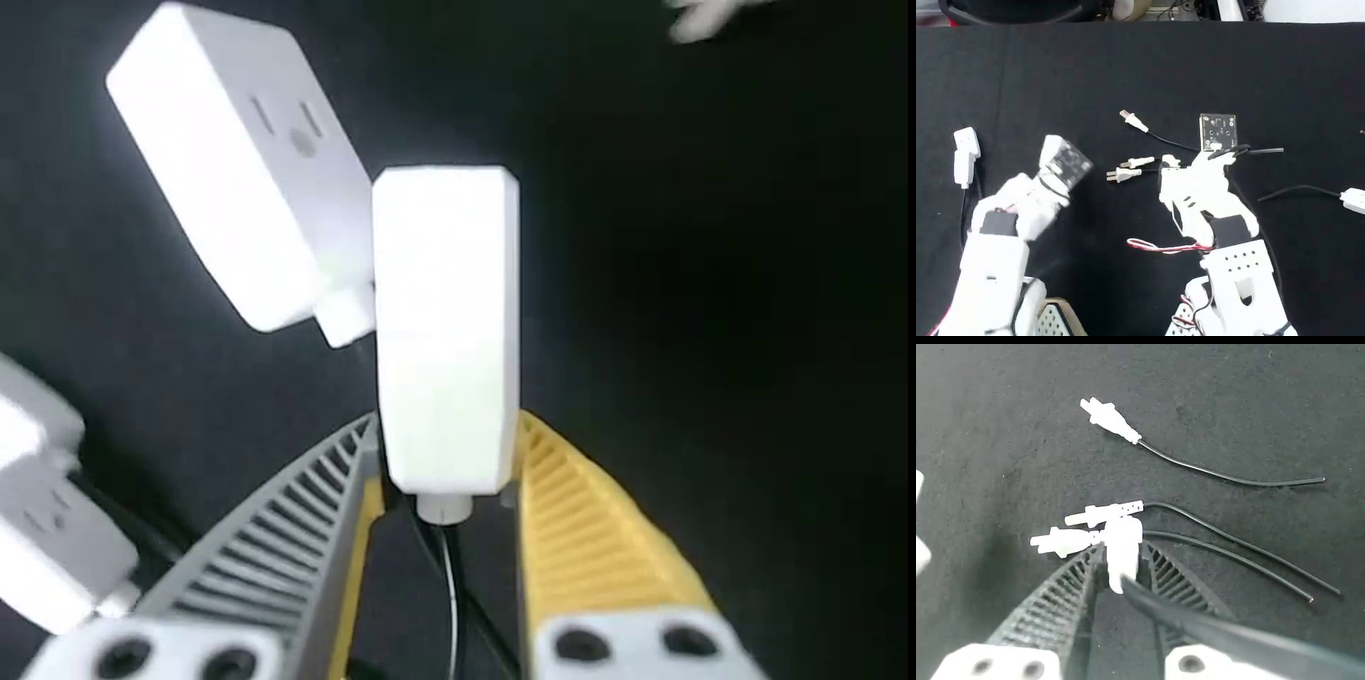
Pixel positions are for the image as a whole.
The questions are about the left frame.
So is the white outlet socket at [444, 283] further from the camera than 17 cm, would you say? Write 1 for yes and 0 for no.
0

Please estimate how far the white outlet socket at [444, 283] lies from the spot at [795, 603]. Tell me briefly.
Around 12.1 cm.

what depth is the spot at [24, 348] at
Answer in a sentence.
The camera is 22.7 cm from the spot at [24, 348].

Give me the depth of the spot at [33, 487]. Tell me briefly.
18.6 cm.

